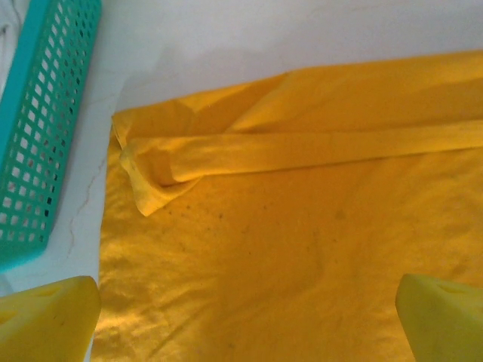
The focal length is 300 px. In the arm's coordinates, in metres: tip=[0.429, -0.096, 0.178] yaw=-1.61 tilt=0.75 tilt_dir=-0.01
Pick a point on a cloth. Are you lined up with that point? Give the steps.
Cloth: at (250, 263)
Spot straight below the gripper: (253, 280)
Gap right in the picture ≈ -0.002 m
Gap up in the picture ≈ 0.013 m
Picture right, in the arm's axes = (cos(yaw), sin(yaw)) = (cos(-1.61), sin(-1.61)) = (-0.039, -0.999)
Picture up, in the arm's axes = (-sin(yaw), cos(yaw)) = (0.999, -0.039)
Move = gap right × picture right + gap up × picture up = -0.002 × (-0.039, -0.999) + 0.013 × (0.999, -0.039) = (0.013, 0.001) m
New position = tip + move = (0.429, -0.096) + (0.013, 0.001) = (0.442, -0.095) m
Length of the move = √(0.013² + 0.001²) = 0.013 m
Lined up (within 0.02 m)? 0.013 < 0.02, so yes
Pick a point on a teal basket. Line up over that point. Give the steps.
Teal basket: at (42, 94)
Spot straight below the gripper: (253, 280)
Gap right in the picture ≈ -0.155 m
Gap up in the picture ≈ 0.136 m
Picture right, in the arm's axes = (cos(yaw), sin(yaw)) = (cos(-1.61), sin(-1.61)) = (-0.039, -0.999)
Picture up, in the arm's axes = (-sin(yaw), cos(yaw)) = (0.999, -0.039)
Move = gap right × picture right + gap up × picture up = -0.155 × (-0.039, -0.999) + 0.136 × (0.999, -0.039) = (0.142, 0.150) m
New position = tip + move = (0.429, -0.096) + (0.142, 0.150) = (0.571, 0.054) m
Length of the move = √(0.142² + 0.150²) = 0.207 m
Lined up before moving (within 0.02 m)? 0.207 ≥ 0.02, so no
